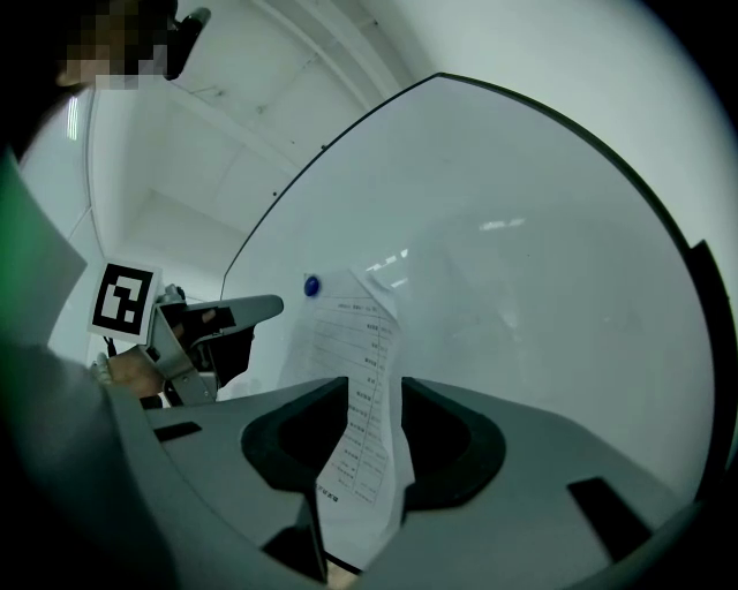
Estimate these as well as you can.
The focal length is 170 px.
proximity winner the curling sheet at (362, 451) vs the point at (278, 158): curling sheet at (362, 451)
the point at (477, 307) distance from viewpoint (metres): 0.121
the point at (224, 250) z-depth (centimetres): 252.4
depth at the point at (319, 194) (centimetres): 33.1
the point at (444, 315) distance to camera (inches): 5.3
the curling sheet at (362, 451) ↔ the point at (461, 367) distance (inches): 4.9
